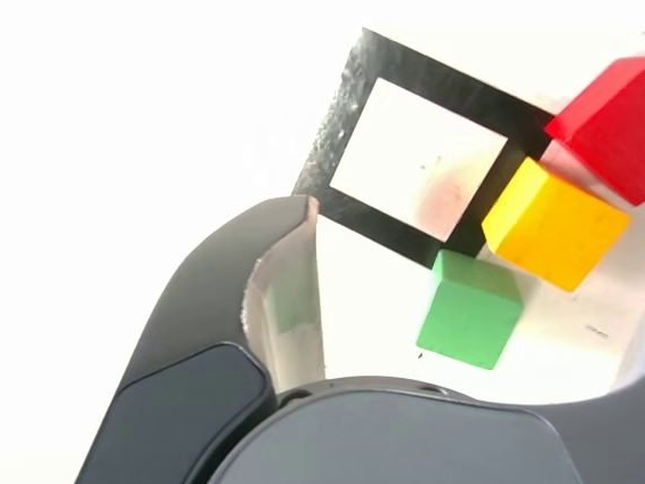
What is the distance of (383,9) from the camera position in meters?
0.210

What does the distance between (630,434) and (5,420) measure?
1.610 feet

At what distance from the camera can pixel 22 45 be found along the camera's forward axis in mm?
260

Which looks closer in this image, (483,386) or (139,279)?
(483,386)

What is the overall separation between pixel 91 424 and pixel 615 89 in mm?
420

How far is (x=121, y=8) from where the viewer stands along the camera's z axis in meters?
0.239

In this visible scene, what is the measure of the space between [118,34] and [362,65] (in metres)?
0.139

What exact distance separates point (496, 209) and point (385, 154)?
6.2 centimetres

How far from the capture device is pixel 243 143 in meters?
0.250

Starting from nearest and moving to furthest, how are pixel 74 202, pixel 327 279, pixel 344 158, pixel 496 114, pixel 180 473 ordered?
pixel 180 473
pixel 496 114
pixel 344 158
pixel 327 279
pixel 74 202

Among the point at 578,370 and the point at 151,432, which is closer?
the point at 151,432

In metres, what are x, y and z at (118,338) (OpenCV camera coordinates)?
(-0.151, 0.071, 0.325)

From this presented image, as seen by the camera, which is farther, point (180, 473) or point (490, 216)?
point (490, 216)

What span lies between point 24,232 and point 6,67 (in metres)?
0.111

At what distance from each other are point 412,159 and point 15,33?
245 mm

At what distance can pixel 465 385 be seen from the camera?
271mm

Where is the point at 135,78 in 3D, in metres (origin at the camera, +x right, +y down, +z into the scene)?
(-0.107, -0.094, 0.251)

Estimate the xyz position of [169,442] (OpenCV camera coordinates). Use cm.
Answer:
(-2.1, 2.8, 6.1)

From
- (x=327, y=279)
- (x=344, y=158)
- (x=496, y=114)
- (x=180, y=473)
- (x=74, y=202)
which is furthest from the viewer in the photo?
(x=74, y=202)

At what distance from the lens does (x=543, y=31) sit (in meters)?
0.199

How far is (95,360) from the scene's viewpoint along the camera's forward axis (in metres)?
0.339

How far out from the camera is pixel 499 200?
0.736 feet

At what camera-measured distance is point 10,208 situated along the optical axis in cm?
30.6
